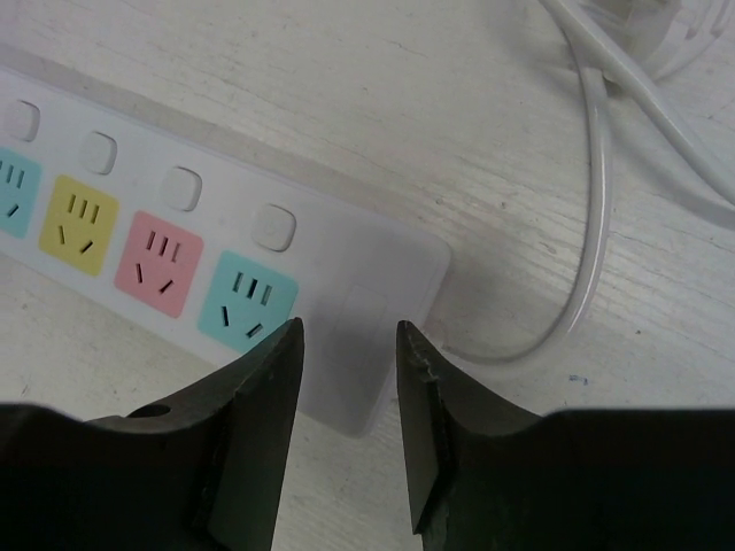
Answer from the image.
Input: Any idea how far the point at (492, 199) is from the point at (708, 137), in mm? Number only.
Output: 75
Input: Checking: how far is the point at (708, 137) from my camera right now, in mm? Number only.
Output: 155
Input: Looking at this photo, is the point at (432, 317) farther from the camera than the point at (26, 48)? Yes or no?
Output: no
